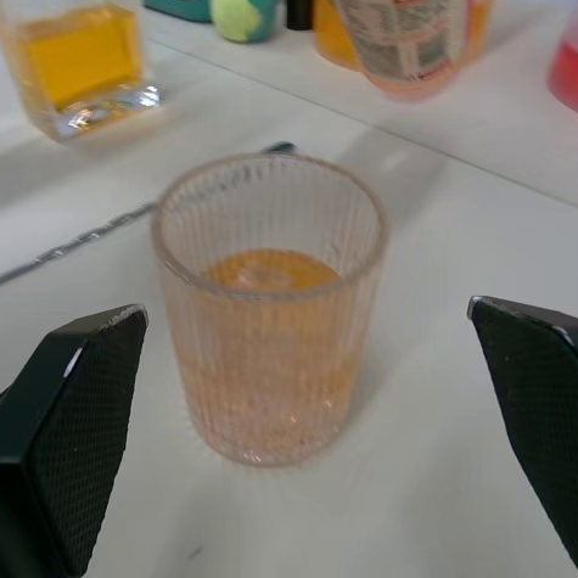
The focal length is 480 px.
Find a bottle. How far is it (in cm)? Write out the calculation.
Position in the image: (72, 48)
Edges: (9, 70), (143, 41)
Size in the image = √((143 - 9)² + (70 - 41)²) = 137 px
Actual size ≈ 9.1 cm
Distance from the camera = focal length × actual size / size in the image = 480 × 9.1 / 137 = 31.9 cm
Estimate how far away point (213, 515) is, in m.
0.163
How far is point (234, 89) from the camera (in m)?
0.399
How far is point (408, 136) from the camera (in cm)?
34.4
